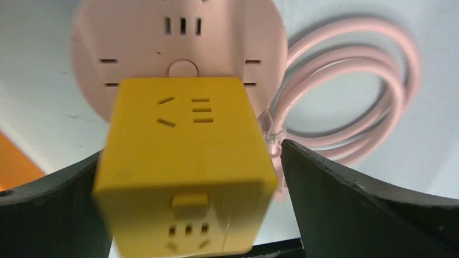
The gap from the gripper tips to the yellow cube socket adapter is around seven centimetres.
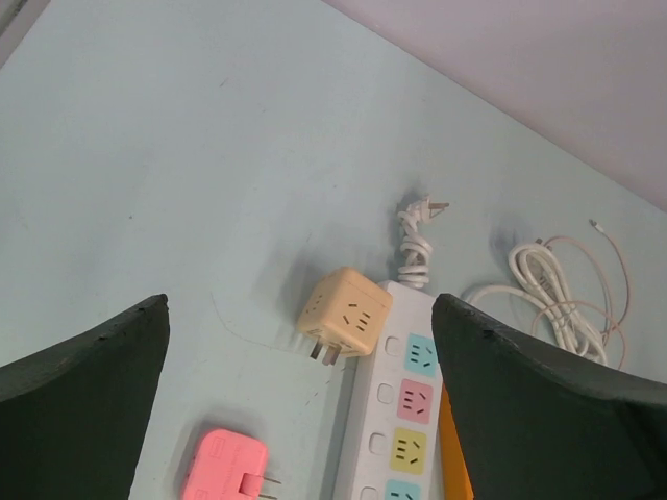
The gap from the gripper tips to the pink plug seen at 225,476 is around twenty-five centimetres.
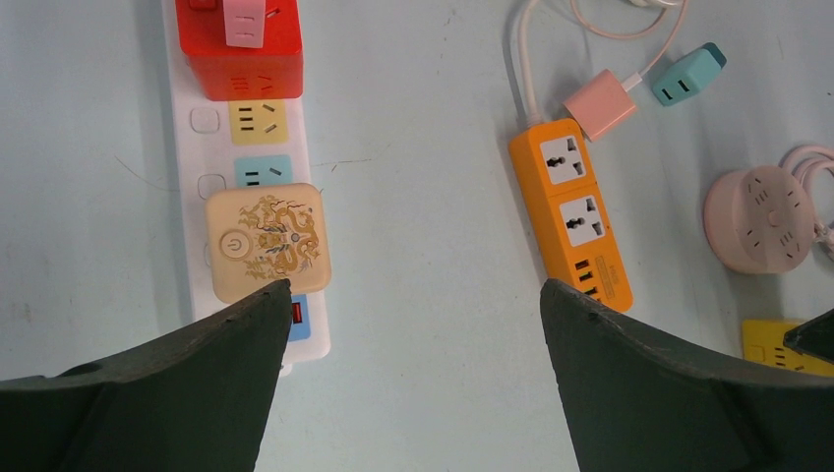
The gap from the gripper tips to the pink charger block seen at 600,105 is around twenty-seven centimetres.
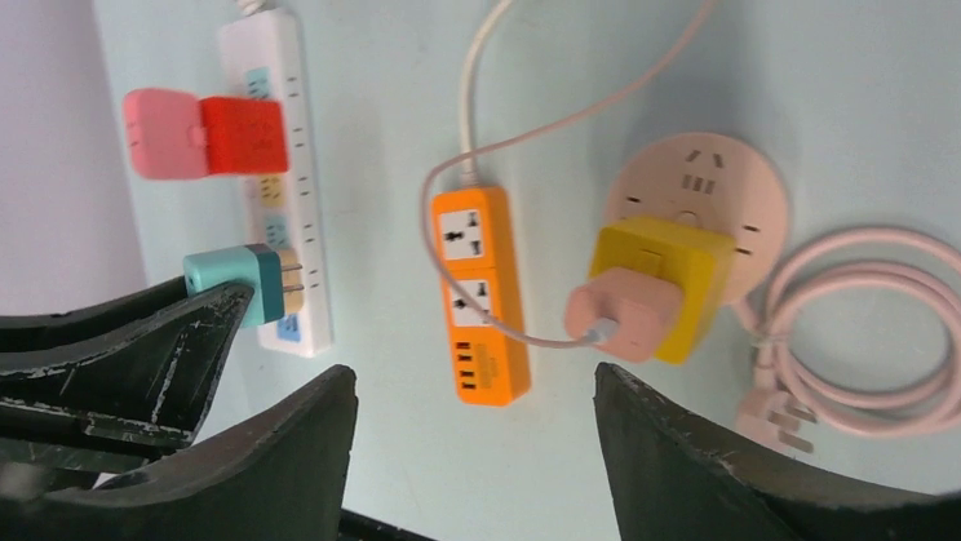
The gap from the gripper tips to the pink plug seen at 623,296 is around eleven centimetres.
